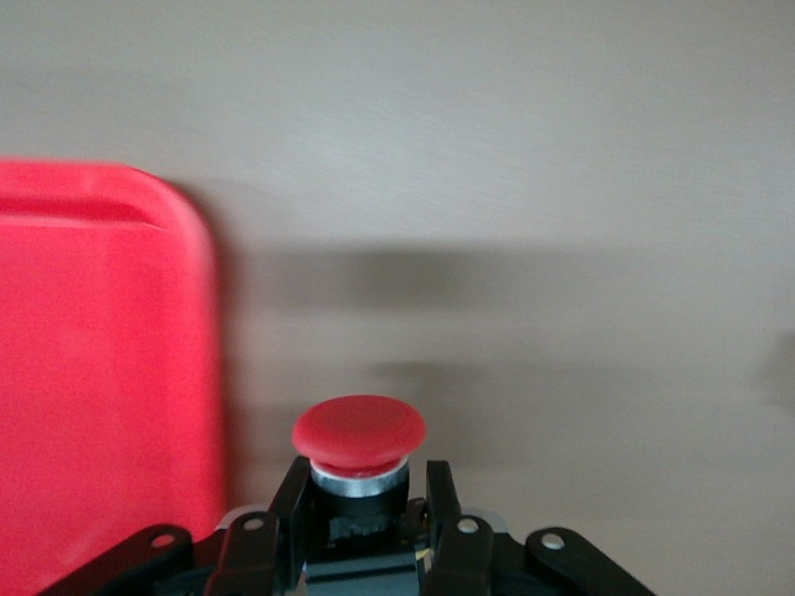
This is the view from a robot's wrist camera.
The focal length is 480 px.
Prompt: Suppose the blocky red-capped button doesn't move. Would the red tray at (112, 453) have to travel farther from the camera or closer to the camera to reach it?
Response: closer

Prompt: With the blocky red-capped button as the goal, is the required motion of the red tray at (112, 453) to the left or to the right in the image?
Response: right

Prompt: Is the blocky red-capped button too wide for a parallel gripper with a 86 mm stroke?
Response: no

